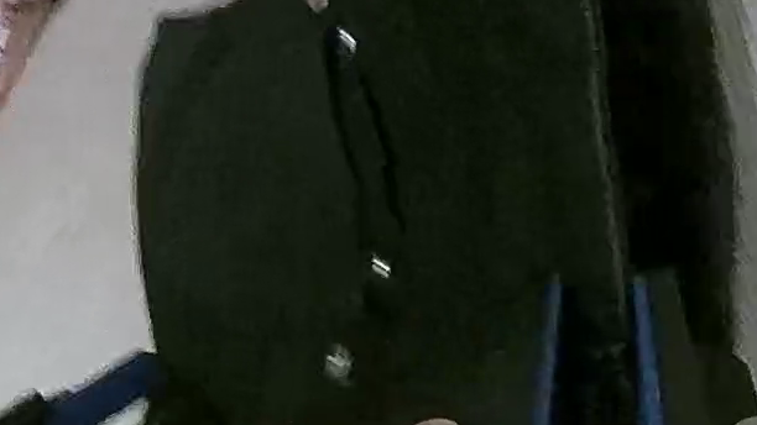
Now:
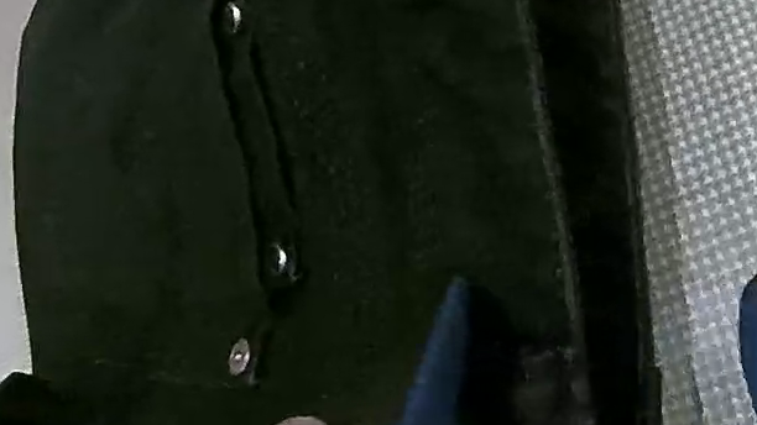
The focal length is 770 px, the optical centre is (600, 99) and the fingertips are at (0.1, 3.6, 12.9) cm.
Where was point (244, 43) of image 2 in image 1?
[353, 73]
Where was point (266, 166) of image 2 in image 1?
[373, 188]
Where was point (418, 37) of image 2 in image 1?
[513, 66]
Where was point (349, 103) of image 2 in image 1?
[451, 128]
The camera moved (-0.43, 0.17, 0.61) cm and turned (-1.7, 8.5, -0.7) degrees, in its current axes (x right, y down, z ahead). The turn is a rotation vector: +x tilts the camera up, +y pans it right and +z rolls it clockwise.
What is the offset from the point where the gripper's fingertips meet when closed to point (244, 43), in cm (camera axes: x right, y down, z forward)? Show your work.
In image 1: (353, 73)
Lens distortion: too large to triangulate
Depth by eye ≈ 18.0 cm
Right of the camera ≈ -9.0 cm
Down from the camera ≈ -1.4 cm
Offset = (right, down, depth) - fingertips = (-9.0, -1.4, 18.0) - (0.1, 3.6, 12.9) = (-9.1, -5.0, 5.1) cm
If I closed now, would that point be between the fingertips? no
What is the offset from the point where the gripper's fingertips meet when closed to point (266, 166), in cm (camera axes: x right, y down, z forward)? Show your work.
In image 1: (373, 188)
Lens distortion: too large to triangulate
Depth by eye ≈ 17.3 cm
Right of the camera ≈ -8.1 cm
Down from the camera ≈ 1.6 cm
Offset = (right, down, depth) - fingertips = (-8.1, 1.6, 17.3) - (0.1, 3.6, 12.9) = (-8.2, -2.0, 4.4) cm
If I closed now, would that point be between the fingertips? no
